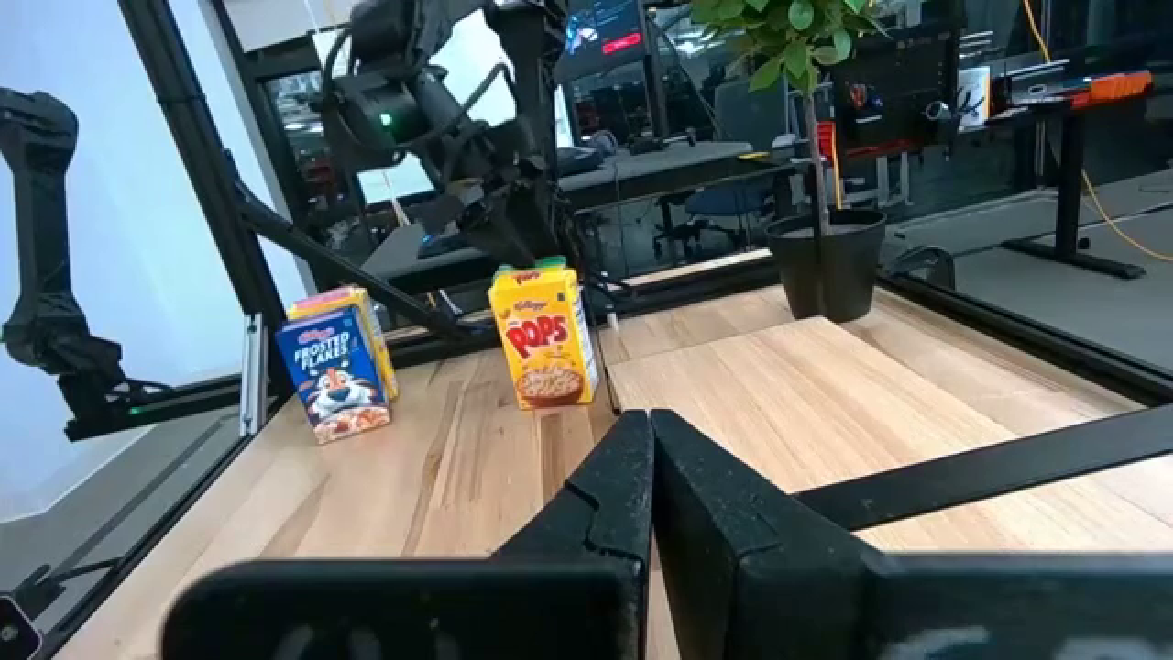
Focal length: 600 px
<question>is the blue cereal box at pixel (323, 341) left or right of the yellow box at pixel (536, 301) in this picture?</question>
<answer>left</answer>
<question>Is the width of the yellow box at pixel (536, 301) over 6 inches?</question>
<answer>no</answer>
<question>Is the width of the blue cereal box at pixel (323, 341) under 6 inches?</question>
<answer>yes</answer>
